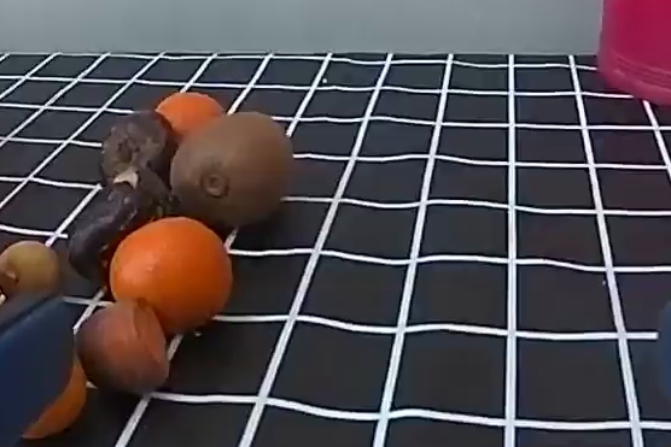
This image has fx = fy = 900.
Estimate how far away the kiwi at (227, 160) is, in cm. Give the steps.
Actual size ≈ 4.5 cm
Opposite edges: (209, 123), (258, 221)
Apparent size = √((258 − 209)² + (221 − 123)²) = 110 px
Distance = focal length × actual size ÷ apparent size = 900 × 4.5 ÷ 110 = 36.8 cm
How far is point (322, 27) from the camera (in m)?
0.616
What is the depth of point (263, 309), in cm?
31.7
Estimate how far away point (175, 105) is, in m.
0.418
